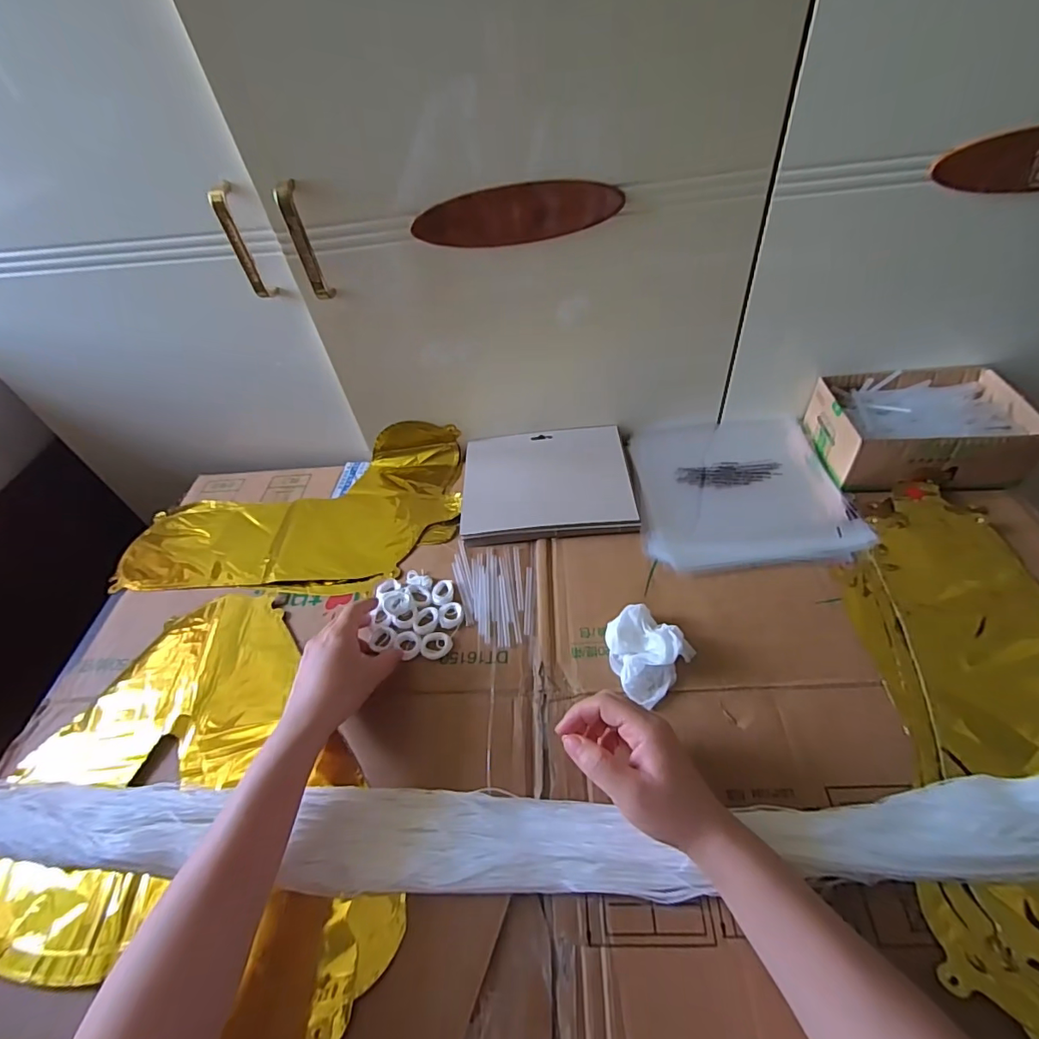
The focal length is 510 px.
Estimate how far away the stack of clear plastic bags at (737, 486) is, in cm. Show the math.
Edge pixels: (645, 552), (873, 531)
Actual size ≈ 26.1 cm
Apparent size = √((873 − 645)² + (552 − 531)²) = 229 px
Distance = focal length × actual size / apparent size = 510 × 26.1 / 229 = 58.1 cm
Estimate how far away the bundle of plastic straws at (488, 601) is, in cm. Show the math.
Edge pixels: (495, 547), (495, 648)
Actual size ≈ 10.2 cm
Apparent size = 648 − 547 = 101 px
Distance = focal length × actual size / apparent size = 510 × 10.2 / 101 = 51.5 cm
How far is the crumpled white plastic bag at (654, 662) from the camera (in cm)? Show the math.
Edge pixels: (606, 627), (676, 678)
Actual size ≈ 7.5 cm
Apparent size = √((676 − 606)² + (678 − 627)²) = 87 px
Distance = focal length × actual size / apparent size = 510 × 7.5 / 87 = 44.0 cm
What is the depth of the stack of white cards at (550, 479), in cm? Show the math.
Edge pixels: (462, 495), (632, 480)
Actual size ≈ 20.1 cm
Apparent size = √((632 − 462)² + (495 − 480)²) = 171 px
Distance = focal length × actual size / apparent size = 510 × 20.1 / 171 = 59.9 cm
